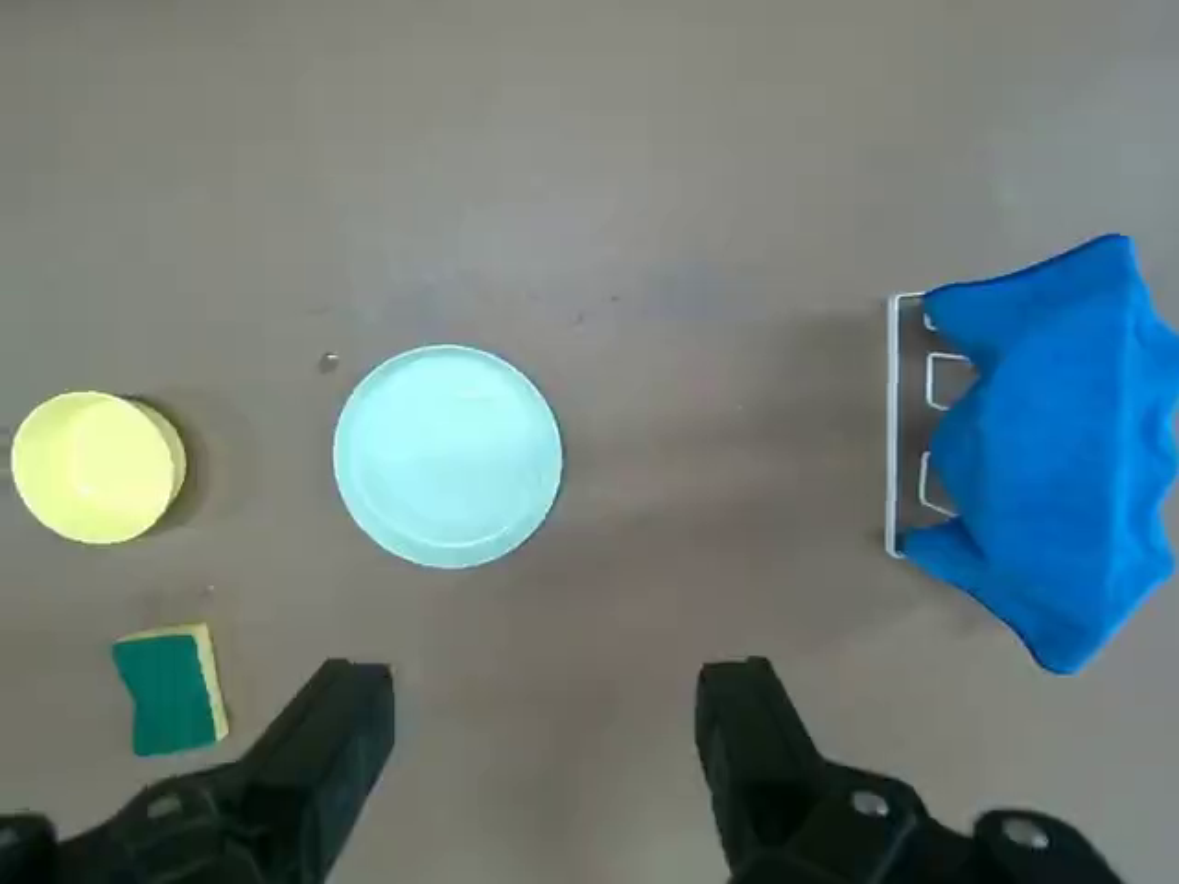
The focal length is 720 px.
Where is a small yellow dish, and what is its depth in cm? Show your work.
Location: (100, 461)
Opposite edges: (75, 540), (116, 397)
Size in pixels = √((116 - 75)² + (540 - 397)²) = 149 px
Physical size ≈ 11.8 cm
Distance = focal length · physical size / size in pixels = 720 · 11.8 / 149 = 57.0 cm
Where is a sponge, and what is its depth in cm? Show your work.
Location: (166, 663)
Opposite edges: (134, 696), (217, 680)
Size in pixels = √((217 - 134)² + (696 - 680)²) = 85 px
Physical size ≈ 6.9 cm
Distance = focal length · physical size / size in pixels = 720 · 6.9 / 85 = 58.4 cm
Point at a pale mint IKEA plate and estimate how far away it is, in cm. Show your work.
Location: (448, 437)
Opposite edges: (334, 456), (560, 456)
Size in pixels = 560 - 334 = 226 px
Physical size ≈ 18.3 cm
Distance = focal length · physical size / size in pixels = 720 · 18.3 / 226 = 58.3 cm
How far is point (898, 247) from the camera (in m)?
0.59
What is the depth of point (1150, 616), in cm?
65.4
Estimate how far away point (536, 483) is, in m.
0.60
